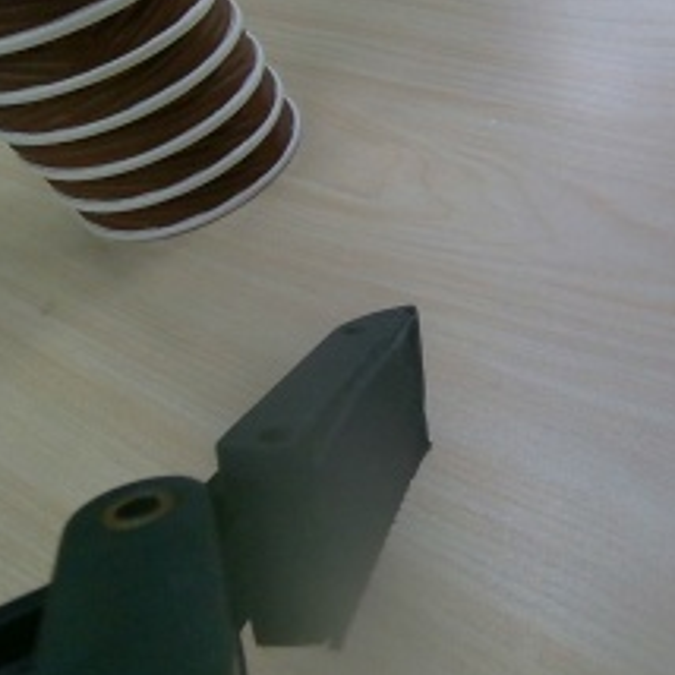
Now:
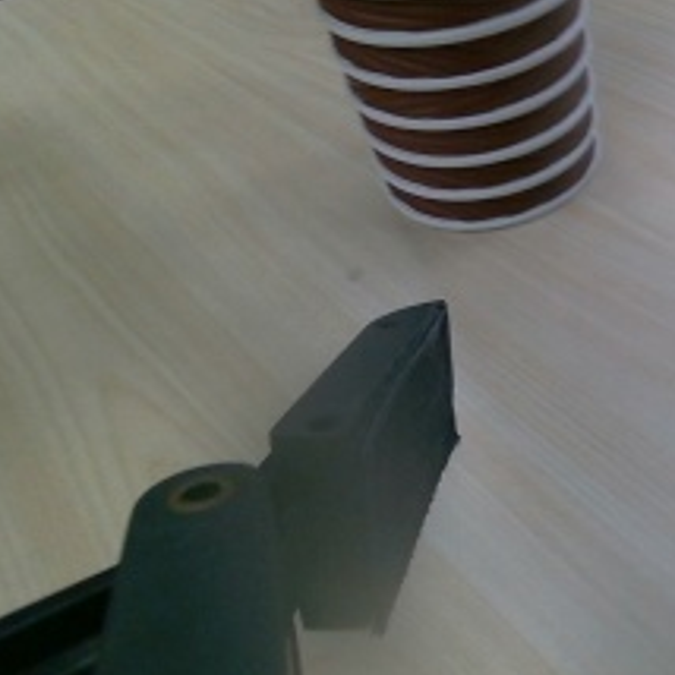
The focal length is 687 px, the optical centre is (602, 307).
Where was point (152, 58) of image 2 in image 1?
out of view
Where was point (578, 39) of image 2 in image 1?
[216, 17]
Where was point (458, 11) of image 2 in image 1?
[35, 8]
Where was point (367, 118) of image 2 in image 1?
[13, 145]
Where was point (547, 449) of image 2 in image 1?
hidden
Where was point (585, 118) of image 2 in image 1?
[259, 96]
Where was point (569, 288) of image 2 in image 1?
[268, 268]
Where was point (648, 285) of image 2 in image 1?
[346, 246]
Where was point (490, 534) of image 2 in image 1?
hidden
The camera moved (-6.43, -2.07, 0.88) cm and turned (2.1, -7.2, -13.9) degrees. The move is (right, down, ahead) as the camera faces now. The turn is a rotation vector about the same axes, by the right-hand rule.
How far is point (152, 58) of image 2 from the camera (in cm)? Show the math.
Match in image 1: out of view, so can't triangulate
Depth by eye ≈ 36.3 cm
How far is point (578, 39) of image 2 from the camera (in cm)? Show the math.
Match in image 1: (216, 17)
Lens distortion: small
Without the rotation = (216, 17) rotated by (-2.1, 7.2, 13.9) degrees = (397, -8)
Shift in x = 397 - 578 = -181 px
Pixels from centre = 397 - 602 = -205 px
Depth = (focal length * move right - pixels from centre * move ahead) / shift = (687 * (-6.43) - (-205) * 0.88) / (-181) = (-4417.41 - (-180.4)) / (-181) = -4237.01 / (-181) = 23.4 cm
